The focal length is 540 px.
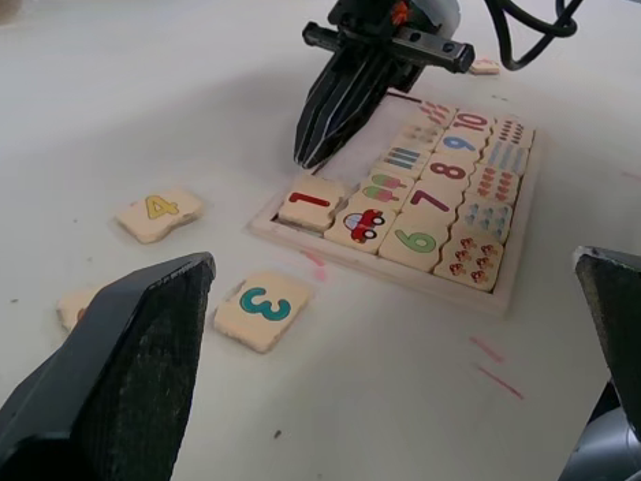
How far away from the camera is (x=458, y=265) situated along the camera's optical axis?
25.2 cm

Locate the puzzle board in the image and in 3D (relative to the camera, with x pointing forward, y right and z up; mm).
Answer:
(380,272), at (248, 28, -14)

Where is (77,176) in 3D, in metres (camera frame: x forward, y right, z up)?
(0.289, -0.129, 0.034)

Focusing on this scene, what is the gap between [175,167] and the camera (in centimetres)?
30.2

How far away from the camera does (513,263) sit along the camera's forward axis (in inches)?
10.22

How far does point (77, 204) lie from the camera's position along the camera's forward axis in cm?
27.2

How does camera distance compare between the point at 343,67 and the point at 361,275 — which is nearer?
the point at 361,275

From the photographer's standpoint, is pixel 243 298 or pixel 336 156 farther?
pixel 336 156

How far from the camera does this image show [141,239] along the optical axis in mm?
254

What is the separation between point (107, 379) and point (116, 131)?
29.4 centimetres

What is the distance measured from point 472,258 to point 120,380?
0.21 meters

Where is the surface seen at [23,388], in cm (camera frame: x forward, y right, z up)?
(6.4, -3.4, -1.7)

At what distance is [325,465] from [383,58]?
21.5cm

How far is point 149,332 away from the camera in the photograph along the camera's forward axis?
75mm

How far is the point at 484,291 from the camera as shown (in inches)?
9.55

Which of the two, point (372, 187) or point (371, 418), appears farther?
point (372, 187)

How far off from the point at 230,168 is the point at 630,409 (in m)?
0.25

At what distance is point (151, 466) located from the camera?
75 millimetres
